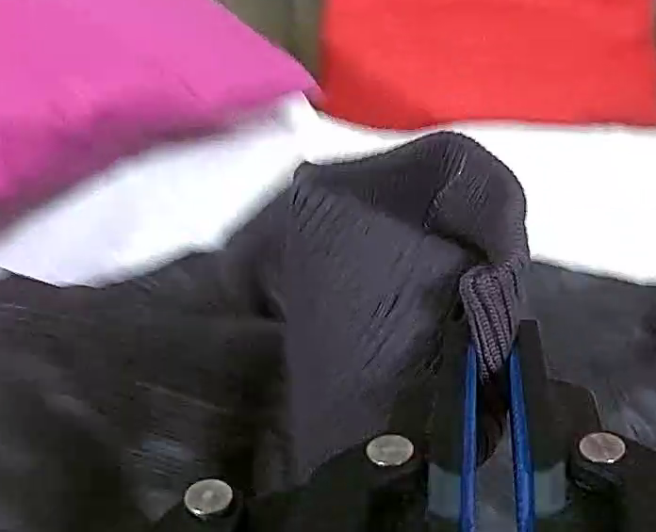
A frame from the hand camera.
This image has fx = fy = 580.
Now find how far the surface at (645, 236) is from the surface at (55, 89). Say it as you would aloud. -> Four hundred forty-three millimetres
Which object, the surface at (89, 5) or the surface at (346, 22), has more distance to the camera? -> The surface at (346, 22)
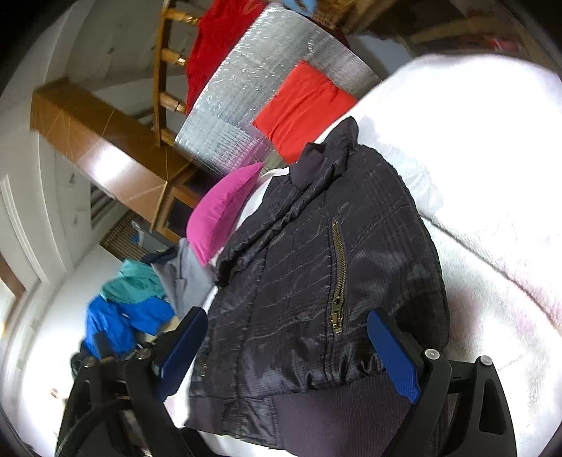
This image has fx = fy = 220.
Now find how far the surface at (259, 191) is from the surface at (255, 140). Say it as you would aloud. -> Four hundred sixty-seven millimetres
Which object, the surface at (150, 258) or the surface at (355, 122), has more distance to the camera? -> The surface at (150, 258)
